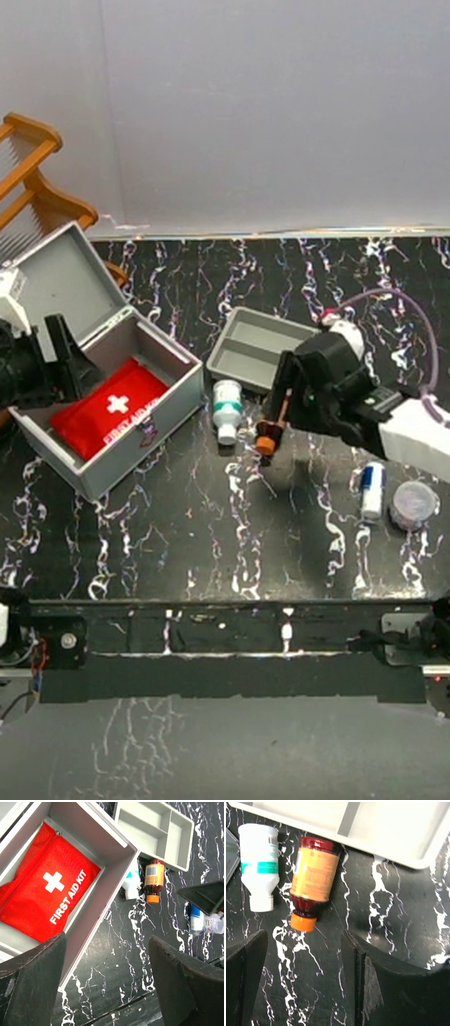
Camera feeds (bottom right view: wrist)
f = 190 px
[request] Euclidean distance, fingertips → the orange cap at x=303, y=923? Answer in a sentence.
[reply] The orange cap at x=303, y=923 lies roughly 62mm from the fingertips.
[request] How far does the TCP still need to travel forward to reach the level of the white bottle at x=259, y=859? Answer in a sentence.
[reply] Ignoring sideways offset, the white bottle at x=259, y=859 is ahead of the fingertips along the gripper's pointing direction by 101mm.
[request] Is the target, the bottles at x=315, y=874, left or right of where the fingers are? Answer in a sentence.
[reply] Relative to my fingers, the bottles at x=315, y=874 are on my right.
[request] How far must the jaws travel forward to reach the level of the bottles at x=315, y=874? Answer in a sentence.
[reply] Ignoring sideways offset, the bottles at x=315, y=874 are ahead of the fingertips along the gripper's pointing direction by 66mm.
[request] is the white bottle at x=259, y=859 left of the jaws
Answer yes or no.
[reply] Yes
